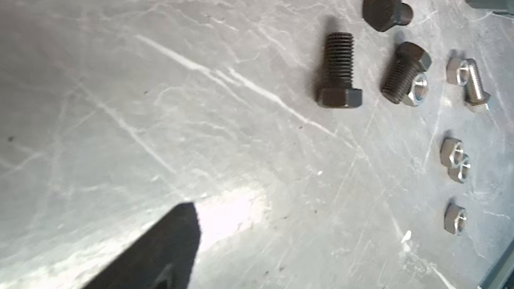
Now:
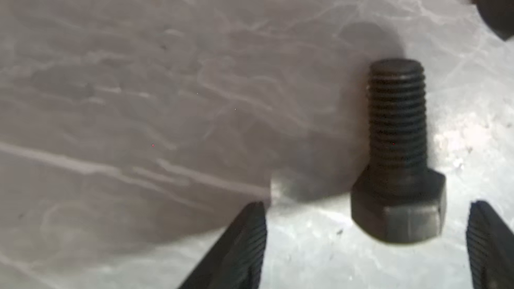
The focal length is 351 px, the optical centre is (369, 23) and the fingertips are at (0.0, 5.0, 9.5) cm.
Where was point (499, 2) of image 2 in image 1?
[378, 14]
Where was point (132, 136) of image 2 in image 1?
[221, 51]
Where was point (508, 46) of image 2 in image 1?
[370, 40]
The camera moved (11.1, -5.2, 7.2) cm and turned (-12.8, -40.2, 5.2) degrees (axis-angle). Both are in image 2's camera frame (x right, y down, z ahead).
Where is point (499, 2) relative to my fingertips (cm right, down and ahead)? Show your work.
Same point in image 1: (378, 14)
Lens distortion: small
Without the rotation = (378, 14) rotated by (12.8, 40.2, -5.2) degrees = (683, -103)
Disparity in x = 683 - 499 = 184 px
Pixels from centre = 683 - 369 = 314 px
Depth = (focal length · move right - pixels from centre · move ahead) / disparity = (351 · 11.1 - 314 · 7.2) / 184 = (3896.1 - 2260.8) / 184 = 1635.3 / 184 = 8.9 cm
Right of the camera = (x - centre x) · depth / focal length = (499 - 369) · 8.9 / 351 = 3.3 cm
Down from the camera = (y - centre y) · depth / focal length = (2 - 23) · 8.9 / 351 = -0.5 cm
From the fingertips = (right, down, depth) - fingertips = (3.3, -0.5, 8.9) - (0.0, 5.0, 9.5) = (3.3, -5.5, -0.6) cm
Would closing now pinch that exact spot? no
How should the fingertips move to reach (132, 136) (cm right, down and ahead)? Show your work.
Same point in image 1: (221, 51)
Lens distortion: small
Without the rotation = (221, 51) rotated by (12.8, 40.2, -5.2) degrees = (479, -29)
Disparity in x = 479 - 132 = 347 px
Pixels from centre = 479 - 369 = 110 px
Depth = (focal length · move right - pixels from centre · move ahead) / disparity = (351 · 11.1 - 110 · 7.2) / 347 = (3896.1 - 792) / 347 = 3104.1 / 347 = 8.9 cm
Right of the camera ≈ -6.0 cm
Down from the camera ≈ 2.7 cm
From the fingertips = (right, down, depth) - fingertips = (-6.0, 2.7, 8.9) - (0.0, 5.0, 9.5) = (-6.0, -2.3, -0.6) cm
Would closing now pinch that exact spot? no
